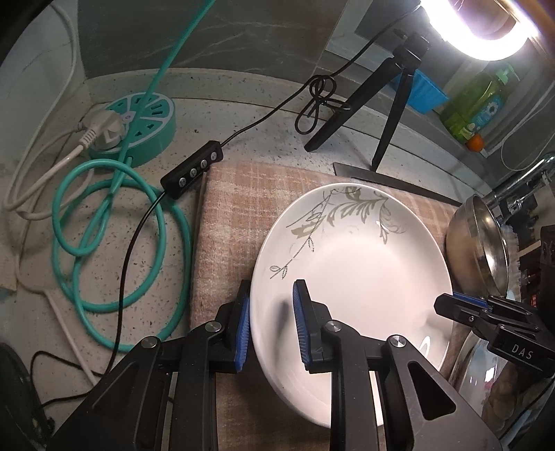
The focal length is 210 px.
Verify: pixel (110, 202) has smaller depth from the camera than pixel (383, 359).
No.

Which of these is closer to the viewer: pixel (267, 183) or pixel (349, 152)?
Pixel (267, 183).

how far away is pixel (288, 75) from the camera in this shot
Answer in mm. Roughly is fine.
243 millimeters.

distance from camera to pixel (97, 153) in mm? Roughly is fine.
148 millimeters.

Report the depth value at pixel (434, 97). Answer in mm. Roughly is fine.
242 millimeters.

